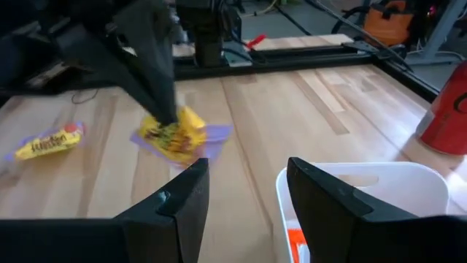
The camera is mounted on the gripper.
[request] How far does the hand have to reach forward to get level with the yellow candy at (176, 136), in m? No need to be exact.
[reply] 0.08
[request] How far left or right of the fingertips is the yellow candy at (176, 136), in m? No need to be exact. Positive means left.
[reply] 0.05
